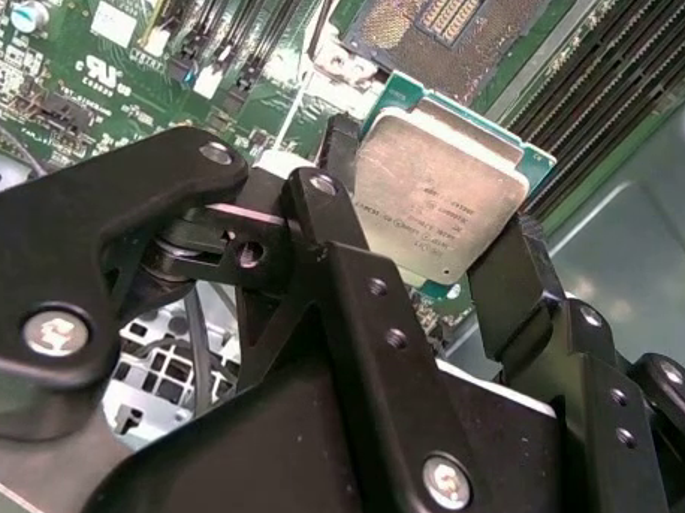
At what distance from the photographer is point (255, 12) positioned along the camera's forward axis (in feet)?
0.64

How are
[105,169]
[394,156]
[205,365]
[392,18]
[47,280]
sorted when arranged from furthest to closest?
[205,365], [392,18], [394,156], [105,169], [47,280]

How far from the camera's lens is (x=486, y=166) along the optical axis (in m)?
0.14

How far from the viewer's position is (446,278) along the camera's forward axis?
0.523ft

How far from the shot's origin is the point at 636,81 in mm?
198

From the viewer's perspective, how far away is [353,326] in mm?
80

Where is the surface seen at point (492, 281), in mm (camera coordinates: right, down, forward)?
(38, 6, 148)

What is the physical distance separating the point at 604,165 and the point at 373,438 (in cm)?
19.0

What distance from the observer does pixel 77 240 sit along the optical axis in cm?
7.8

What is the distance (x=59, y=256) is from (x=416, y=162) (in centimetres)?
8.7

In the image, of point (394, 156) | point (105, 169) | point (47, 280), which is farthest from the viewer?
point (394, 156)

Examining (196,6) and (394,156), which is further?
(196,6)

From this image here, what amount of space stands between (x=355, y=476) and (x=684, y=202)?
16.7cm

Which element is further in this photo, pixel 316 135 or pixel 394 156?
pixel 316 135

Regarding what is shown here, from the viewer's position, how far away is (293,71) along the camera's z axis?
0.21m

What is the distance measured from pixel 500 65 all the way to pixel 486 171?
3.10 inches

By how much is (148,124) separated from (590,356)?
0.608ft

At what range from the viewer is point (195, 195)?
0.10 meters

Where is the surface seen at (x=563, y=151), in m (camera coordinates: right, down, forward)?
(0.084, -0.040, 0.218)

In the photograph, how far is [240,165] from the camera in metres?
0.11

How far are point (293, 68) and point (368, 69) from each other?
27 mm

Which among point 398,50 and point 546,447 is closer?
point 546,447

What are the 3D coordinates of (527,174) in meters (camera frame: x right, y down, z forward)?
(0.047, -0.021, 0.146)
